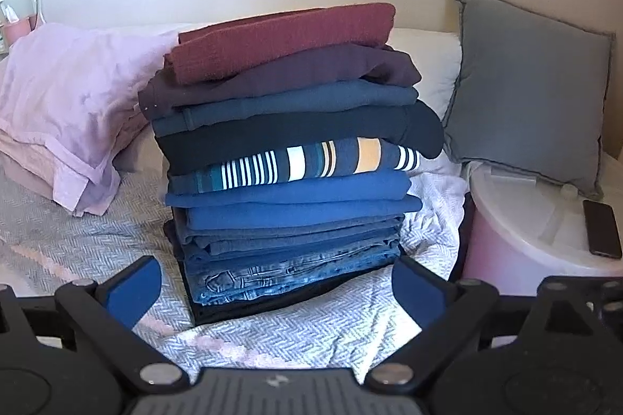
**Edge to edge, how wide is the striped shirt?**
41mm

**What length does the striped shirt have?**
310mm

**I'd like to know which is nearer the camera: the grey cushion or the maroon sweater.**
The maroon sweater

